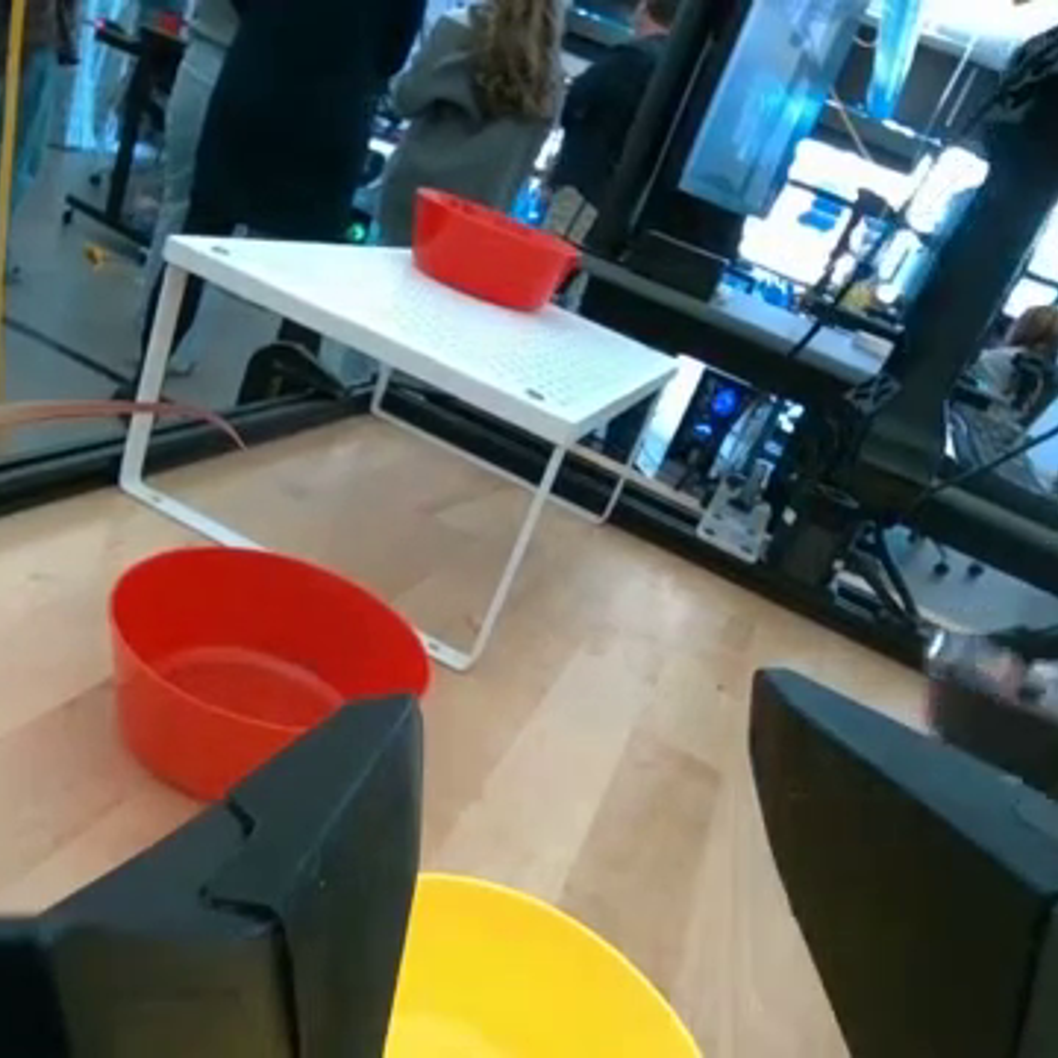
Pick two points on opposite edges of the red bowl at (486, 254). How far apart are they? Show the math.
True size ≈ 10.3 cm
Edge pixels: (414, 223), (558, 285)
Size in pixels = sqrt((558 - 414)^2 + (285 - 223)^2) = 157 px
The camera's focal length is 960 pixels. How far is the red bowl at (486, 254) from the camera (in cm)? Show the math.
Depth = focal length * true size / size in pixels = 960 * 10.3 / 157 = 63.0 cm
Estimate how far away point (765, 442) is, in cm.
83.3
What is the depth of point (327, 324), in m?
0.433
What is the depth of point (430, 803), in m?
0.367
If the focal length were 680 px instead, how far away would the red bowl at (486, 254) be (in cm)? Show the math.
Depth = focal length * true size / size in pixels = 680 * 10.3 / 157 = 44.6 cm
